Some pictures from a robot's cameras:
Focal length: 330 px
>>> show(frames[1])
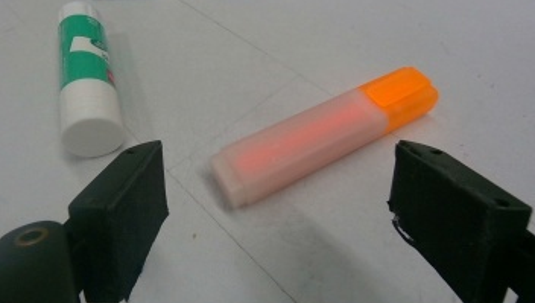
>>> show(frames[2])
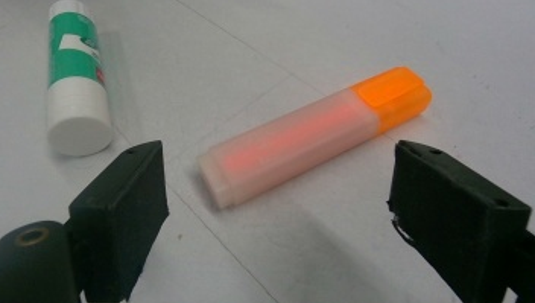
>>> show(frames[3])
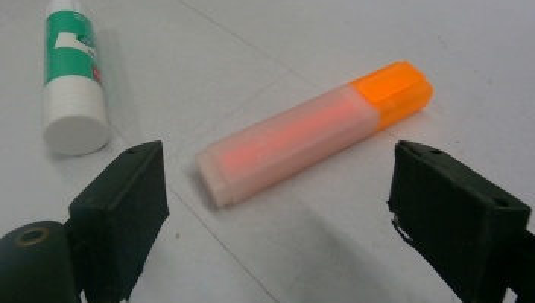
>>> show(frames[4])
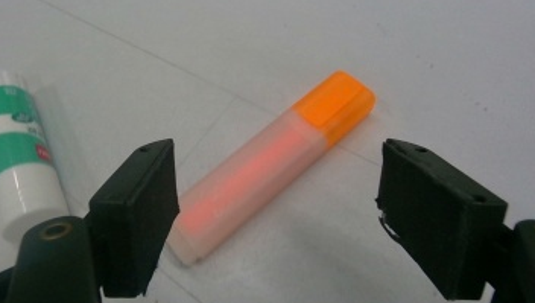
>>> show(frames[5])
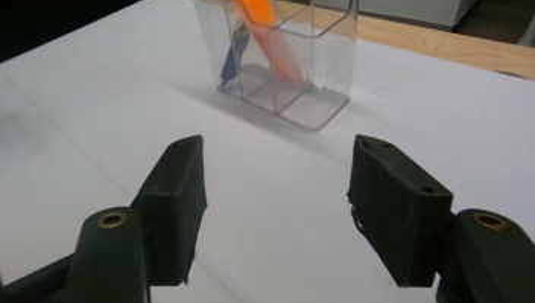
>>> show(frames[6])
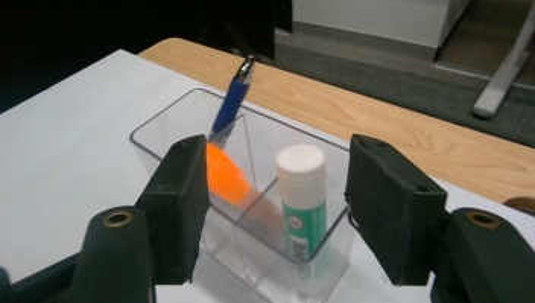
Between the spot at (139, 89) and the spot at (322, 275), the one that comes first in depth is the spot at (322, 275).
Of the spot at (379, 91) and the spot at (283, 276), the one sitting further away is the spot at (379, 91).
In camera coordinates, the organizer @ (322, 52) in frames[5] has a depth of 9.1 in.
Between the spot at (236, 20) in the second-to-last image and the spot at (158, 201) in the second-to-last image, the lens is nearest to the spot at (158, 201) in the second-to-last image.
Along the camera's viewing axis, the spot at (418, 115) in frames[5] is 11.1 in out.
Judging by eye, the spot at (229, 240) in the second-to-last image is 8.5 in from the camera.
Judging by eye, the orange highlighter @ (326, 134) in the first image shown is 5.8 in from the camera.
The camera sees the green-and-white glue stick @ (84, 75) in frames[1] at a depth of 5.7 in.
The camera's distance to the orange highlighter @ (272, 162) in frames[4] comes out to 5.7 in.
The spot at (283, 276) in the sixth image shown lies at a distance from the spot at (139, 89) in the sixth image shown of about 13.4 in.
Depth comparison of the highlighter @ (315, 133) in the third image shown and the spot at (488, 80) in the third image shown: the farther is the spot at (488, 80) in the third image shown.
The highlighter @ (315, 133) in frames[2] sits 5.7 in from the camera.
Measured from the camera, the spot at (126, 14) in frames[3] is 8.3 in away.
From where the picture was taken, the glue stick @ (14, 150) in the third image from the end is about 5.6 in away.
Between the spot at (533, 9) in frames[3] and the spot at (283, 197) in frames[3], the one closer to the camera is the spot at (283, 197) in frames[3].
